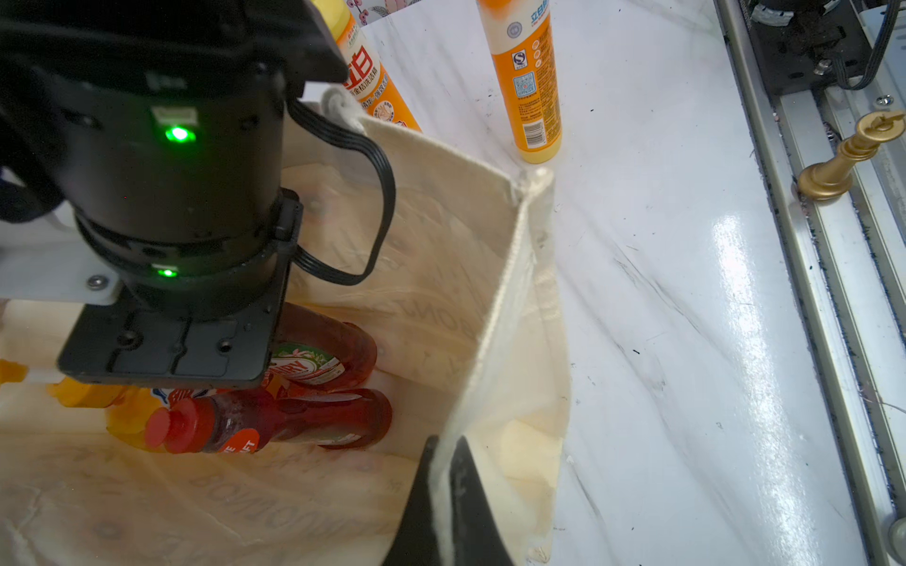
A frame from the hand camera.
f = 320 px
<question>which way to nudge the arm for the dark-red bottle at pixel (x=230, y=421), left or right</question>
<answer>left</answer>
<question>Still short of the dark-red bottle at pixel (x=230, y=421) after the jaws advance 4cm straight ahead? Return a boolean.</question>
<answer>true</answer>
